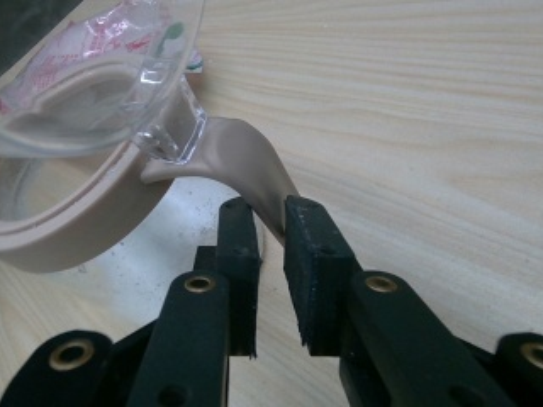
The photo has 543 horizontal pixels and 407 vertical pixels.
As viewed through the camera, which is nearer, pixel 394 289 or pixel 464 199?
pixel 394 289

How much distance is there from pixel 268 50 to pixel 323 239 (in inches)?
8.39

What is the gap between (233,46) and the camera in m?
0.28

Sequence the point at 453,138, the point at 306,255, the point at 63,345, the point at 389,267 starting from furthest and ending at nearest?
1. the point at 453,138
2. the point at 389,267
3. the point at 306,255
4. the point at 63,345

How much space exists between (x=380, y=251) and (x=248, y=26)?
0.700 ft

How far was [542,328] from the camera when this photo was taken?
12.6 cm

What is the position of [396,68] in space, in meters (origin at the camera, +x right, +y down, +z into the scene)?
(0.068, -0.074, 0.210)

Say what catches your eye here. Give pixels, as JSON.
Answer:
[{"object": "clear lid", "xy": [38, 72]}]

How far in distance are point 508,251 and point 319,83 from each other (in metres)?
0.13

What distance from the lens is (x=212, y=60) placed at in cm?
27.6

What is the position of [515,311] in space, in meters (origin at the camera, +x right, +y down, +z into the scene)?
(0.081, 0.036, 0.131)

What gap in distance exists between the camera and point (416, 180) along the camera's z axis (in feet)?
0.55

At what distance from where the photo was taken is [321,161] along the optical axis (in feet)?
0.63

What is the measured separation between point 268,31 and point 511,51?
0.504 ft

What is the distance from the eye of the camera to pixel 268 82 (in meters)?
0.24

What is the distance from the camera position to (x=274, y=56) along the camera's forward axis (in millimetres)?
253

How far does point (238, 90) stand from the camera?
246 millimetres

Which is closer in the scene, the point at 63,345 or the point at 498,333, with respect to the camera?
the point at 63,345
